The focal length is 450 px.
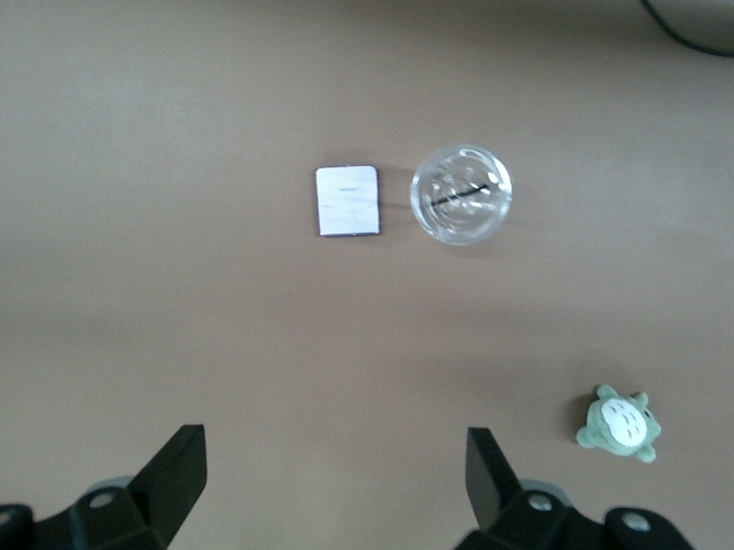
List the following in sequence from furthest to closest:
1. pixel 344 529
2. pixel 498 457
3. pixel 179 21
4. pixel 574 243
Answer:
pixel 344 529, pixel 574 243, pixel 179 21, pixel 498 457

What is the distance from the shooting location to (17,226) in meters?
0.558

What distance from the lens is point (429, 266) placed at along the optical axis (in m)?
0.593

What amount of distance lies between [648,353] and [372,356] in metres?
0.393

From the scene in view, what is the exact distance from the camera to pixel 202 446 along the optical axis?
15.1cm

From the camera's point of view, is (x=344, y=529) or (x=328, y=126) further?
(x=344, y=529)

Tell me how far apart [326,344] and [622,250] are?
16.61 inches

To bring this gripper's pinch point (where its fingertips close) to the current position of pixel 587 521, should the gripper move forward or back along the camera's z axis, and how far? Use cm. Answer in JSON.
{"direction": "back", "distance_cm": 5.9}

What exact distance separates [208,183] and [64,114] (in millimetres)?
190

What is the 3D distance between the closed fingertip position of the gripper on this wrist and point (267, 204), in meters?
0.449

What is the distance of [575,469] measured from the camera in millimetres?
649

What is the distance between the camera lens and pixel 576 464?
649 mm

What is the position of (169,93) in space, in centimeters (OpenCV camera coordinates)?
(-24.7, -22.6, 54.1)

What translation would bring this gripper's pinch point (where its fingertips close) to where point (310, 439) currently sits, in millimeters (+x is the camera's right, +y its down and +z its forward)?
(-73, 169, 459)

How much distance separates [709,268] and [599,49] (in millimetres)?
334

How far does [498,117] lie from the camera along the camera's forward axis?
0.564 meters

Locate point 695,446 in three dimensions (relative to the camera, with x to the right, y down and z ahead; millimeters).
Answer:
(483, 252, 652)

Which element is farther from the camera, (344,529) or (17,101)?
(344,529)

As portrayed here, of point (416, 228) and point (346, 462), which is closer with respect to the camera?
point (416, 228)

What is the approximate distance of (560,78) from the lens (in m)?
0.559

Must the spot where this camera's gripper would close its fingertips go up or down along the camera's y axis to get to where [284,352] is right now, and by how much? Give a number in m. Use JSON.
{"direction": "down", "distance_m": 0.043}

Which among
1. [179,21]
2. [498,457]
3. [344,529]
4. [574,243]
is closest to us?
[498,457]

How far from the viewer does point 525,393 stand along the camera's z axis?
2.058 feet

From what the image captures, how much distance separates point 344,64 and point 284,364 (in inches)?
15.58

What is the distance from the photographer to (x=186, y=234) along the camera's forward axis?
570 mm

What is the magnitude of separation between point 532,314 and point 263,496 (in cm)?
46.1

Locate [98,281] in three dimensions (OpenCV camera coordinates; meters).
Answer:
(-0.354, 0.006, 0.574)
